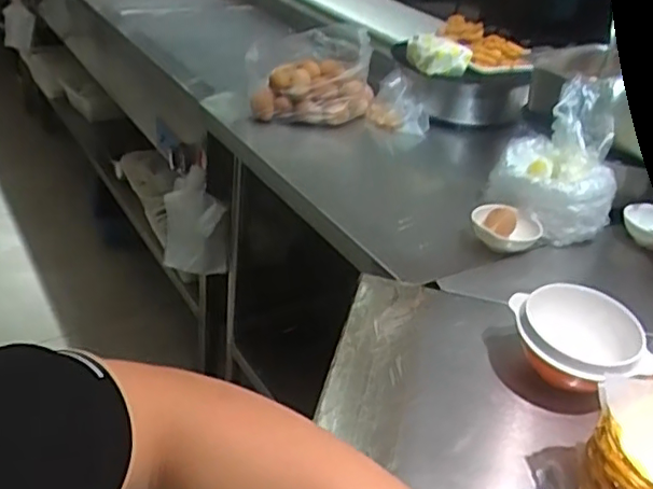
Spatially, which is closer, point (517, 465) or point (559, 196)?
point (517, 465)

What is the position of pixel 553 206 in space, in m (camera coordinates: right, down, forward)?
(0.334, -0.056, 0.953)

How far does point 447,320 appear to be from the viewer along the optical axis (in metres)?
0.799

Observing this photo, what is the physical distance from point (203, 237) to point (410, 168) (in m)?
0.477

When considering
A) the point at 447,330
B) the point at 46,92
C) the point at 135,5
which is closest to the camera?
the point at 447,330

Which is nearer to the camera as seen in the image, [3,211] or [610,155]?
[610,155]

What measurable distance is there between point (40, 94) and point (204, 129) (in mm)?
1615

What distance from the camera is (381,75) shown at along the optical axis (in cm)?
142.8

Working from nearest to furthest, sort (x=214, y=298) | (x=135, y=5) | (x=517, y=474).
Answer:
(x=517, y=474) → (x=214, y=298) → (x=135, y=5)

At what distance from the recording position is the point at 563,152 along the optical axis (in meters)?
1.002

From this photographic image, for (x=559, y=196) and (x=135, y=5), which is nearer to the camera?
(x=559, y=196)

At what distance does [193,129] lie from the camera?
4.710 feet

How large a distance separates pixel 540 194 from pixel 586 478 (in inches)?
19.24

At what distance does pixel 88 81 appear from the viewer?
7.623 ft

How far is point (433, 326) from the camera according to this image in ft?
2.584

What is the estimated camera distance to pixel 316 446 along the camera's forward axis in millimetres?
310

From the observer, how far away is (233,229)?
1.456 m

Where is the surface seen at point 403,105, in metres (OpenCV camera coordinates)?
(0.155, -0.281, 1.303)

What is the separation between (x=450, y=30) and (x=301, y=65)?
34.0 cm

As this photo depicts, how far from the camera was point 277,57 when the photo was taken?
1.261 m

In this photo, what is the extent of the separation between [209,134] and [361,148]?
319 mm

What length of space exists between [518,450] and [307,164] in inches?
33.45

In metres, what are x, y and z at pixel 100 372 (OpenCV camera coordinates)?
(-0.099, 0.056, 0.282)
